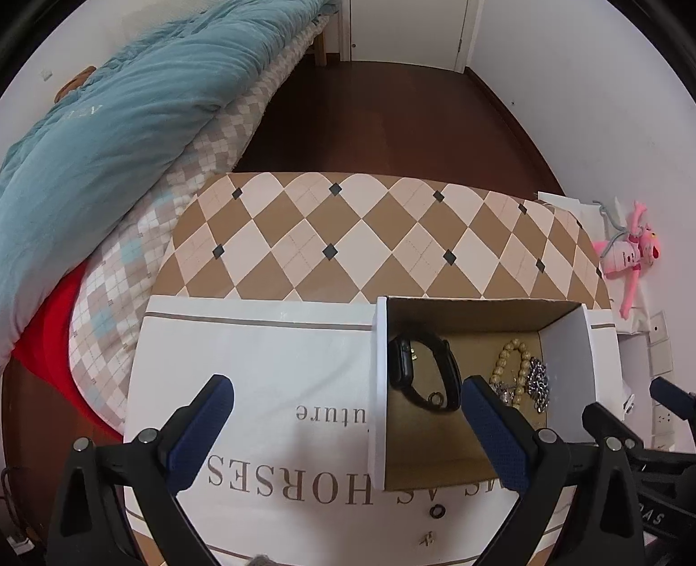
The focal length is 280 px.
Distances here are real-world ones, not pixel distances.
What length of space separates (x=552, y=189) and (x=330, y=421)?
128.5 cm

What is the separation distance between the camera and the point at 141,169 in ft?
0.830

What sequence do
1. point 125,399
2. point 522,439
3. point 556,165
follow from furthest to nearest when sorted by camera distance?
point 556,165 → point 125,399 → point 522,439

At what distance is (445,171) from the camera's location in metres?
0.988

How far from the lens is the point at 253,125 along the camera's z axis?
46.3cm

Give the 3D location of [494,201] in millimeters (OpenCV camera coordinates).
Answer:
(186, -106, 306)

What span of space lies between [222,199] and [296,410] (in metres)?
0.258

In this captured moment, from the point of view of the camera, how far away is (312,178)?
0.317m

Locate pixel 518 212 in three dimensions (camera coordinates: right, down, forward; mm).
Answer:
(219, -93, 300)

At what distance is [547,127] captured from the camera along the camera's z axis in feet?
2.860

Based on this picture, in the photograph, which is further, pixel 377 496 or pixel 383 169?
pixel 383 169

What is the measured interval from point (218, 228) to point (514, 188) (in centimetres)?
114.5

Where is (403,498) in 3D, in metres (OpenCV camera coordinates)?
(0.045, 0.174, 0.171)

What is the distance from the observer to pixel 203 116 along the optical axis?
320 mm

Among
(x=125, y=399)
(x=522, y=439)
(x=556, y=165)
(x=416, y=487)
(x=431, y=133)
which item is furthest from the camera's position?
(x=431, y=133)

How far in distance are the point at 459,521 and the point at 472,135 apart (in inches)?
56.80

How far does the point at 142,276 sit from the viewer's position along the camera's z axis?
25.9cm

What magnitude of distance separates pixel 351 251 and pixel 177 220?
230 millimetres

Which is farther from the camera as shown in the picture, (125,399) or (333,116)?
(333,116)

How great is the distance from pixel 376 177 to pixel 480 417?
0.961 ft

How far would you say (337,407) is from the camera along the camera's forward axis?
0.681ft

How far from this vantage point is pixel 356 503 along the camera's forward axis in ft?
0.558

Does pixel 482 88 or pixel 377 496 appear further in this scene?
pixel 482 88
